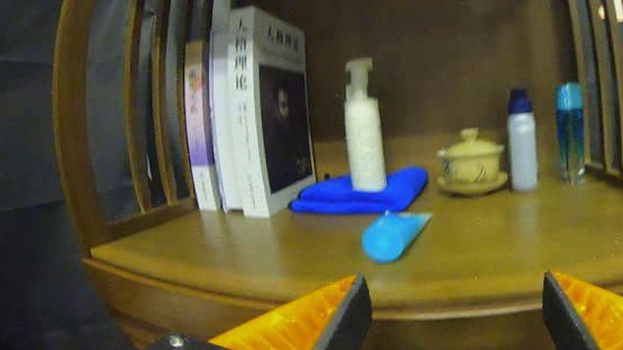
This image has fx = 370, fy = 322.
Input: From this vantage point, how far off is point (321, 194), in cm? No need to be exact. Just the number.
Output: 43
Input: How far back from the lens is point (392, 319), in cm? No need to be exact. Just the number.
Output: 20
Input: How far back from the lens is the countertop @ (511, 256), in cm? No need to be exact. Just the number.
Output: 23
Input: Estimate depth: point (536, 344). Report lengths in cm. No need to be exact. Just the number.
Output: 17
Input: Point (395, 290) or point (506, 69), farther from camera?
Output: point (506, 69)
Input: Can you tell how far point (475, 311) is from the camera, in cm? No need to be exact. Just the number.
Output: 19
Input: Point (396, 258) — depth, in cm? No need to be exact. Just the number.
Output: 27
